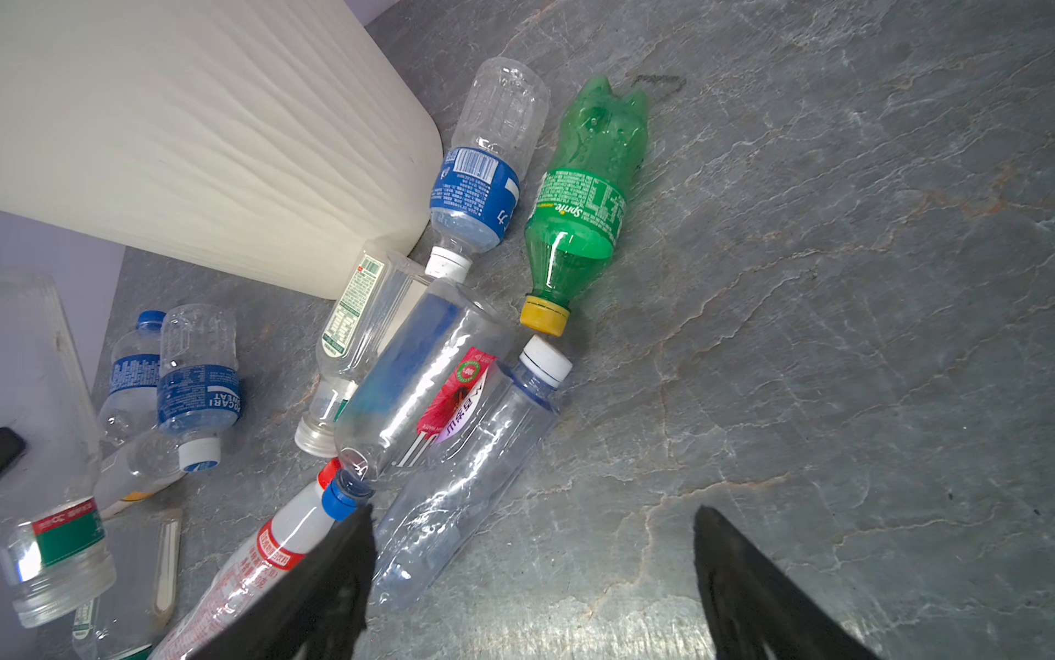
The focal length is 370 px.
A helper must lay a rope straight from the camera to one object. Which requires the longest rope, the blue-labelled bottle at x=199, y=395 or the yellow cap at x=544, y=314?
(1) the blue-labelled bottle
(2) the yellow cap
1
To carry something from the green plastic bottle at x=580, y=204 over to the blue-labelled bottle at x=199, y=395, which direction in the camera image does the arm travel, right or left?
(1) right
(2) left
2
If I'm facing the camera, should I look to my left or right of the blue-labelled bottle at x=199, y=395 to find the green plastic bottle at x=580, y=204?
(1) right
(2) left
2
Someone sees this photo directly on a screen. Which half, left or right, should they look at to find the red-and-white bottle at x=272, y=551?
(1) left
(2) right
1
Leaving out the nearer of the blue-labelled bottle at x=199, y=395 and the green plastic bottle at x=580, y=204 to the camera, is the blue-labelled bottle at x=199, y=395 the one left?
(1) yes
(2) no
1
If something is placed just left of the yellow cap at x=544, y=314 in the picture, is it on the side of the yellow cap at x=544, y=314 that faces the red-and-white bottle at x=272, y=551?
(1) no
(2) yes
2
